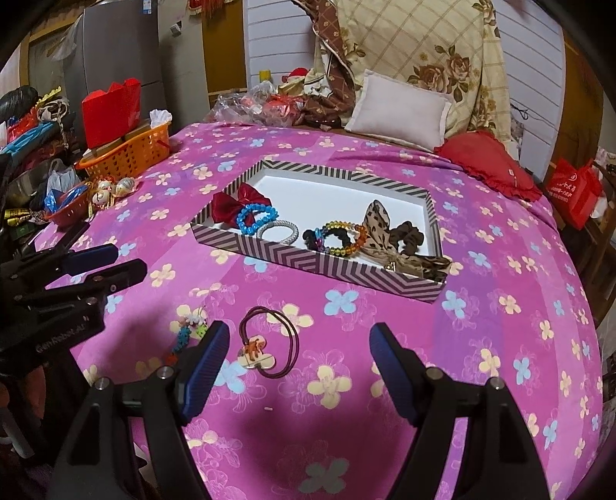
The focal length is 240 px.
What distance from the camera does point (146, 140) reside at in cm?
52.1

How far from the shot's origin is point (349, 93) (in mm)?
824

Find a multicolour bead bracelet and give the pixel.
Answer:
(342,238)

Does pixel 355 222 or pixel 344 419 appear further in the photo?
pixel 355 222

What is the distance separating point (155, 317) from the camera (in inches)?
9.20

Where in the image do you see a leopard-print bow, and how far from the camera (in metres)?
[379, 227], 0.282 metres

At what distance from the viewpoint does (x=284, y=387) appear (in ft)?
0.611

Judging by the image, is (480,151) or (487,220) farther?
(480,151)

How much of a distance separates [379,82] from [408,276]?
40.30 inches

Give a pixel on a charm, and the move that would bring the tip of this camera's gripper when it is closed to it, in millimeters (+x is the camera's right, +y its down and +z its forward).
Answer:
(256,354), offset (-38, 48, 74)

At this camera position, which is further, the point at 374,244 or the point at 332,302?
the point at 374,244

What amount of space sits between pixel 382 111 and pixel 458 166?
423 mm

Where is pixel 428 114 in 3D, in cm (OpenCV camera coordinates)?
(53.8, -60.8, 71.4)

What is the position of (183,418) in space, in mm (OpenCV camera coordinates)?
(-38, 52, 59)

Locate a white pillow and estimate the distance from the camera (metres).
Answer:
(399, 112), 0.743 metres

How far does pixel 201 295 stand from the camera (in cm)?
25.8

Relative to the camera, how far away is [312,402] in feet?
0.578

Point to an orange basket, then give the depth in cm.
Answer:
[131,154], 49.6 cm

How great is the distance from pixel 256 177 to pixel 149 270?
0.265m

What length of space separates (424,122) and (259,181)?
757mm

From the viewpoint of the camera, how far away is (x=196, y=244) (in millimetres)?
320

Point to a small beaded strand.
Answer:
[188, 332]

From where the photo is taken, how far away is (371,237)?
0.290m
